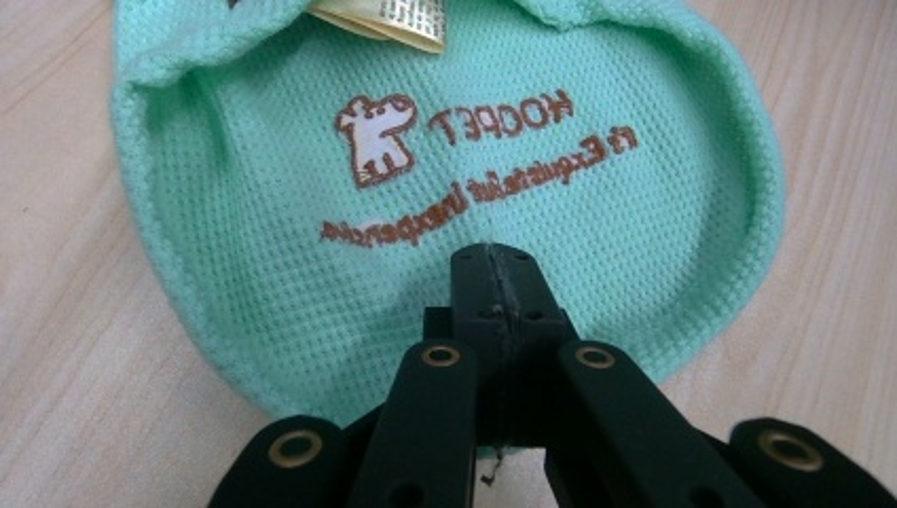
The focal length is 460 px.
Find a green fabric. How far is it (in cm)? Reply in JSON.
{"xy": [648, 227], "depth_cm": 12.4}
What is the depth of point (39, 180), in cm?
10.8
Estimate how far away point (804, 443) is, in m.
0.055
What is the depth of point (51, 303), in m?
0.102
